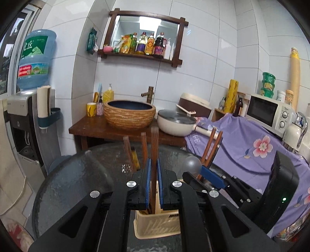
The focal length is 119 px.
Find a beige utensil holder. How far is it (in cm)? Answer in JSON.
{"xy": [155, 228], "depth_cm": 15.3}
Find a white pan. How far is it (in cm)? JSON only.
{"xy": [176, 124], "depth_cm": 72.6}
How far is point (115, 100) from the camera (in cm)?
92.0
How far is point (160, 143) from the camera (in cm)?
73.2
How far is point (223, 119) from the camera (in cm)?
97.1
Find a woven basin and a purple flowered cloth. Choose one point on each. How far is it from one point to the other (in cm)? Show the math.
Woven basin: at (129, 114), depth ≈ 68.3 cm
Purple flowered cloth: at (252, 147), depth ≈ 62.5 cm
Difference in the image plane ≈ 86.2 cm
Depth difference = 68.3 − 62.5 = 5.8 cm
Total distance = √(difference in the image plane² + depth difference²) = √(86.2² + 5.8²) = 86.4 cm
